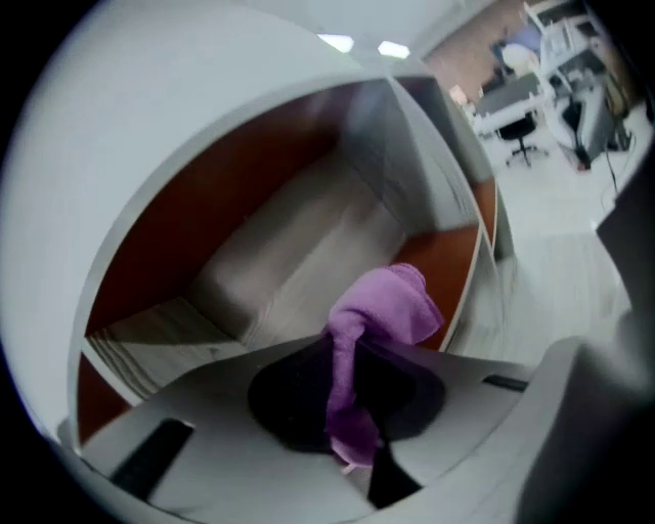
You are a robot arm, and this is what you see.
Tell me the distance from the camera to the compartment floor located at column 307, row 255. [cm] Number only. Not visible? Then just say 'unknown'.
=> 19.6
Estimate the camera's range to pixel column 285, row 255. [cm] Number only.
=> 18.4
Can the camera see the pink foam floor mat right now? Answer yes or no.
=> No.
Quick check: how far is pixel column 309, row 198 from pixel column 409, row 161? [cm] Number only.
=> 14.5
